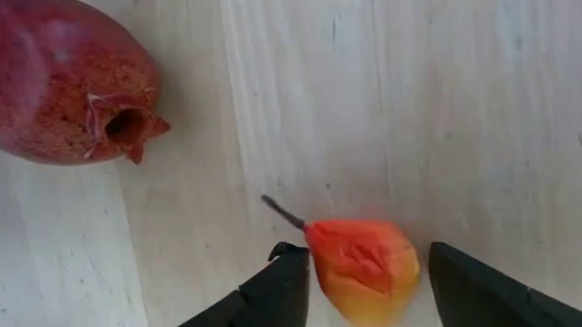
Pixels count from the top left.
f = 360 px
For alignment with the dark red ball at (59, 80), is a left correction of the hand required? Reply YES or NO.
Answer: YES
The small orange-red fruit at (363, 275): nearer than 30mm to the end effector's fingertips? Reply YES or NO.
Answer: YES
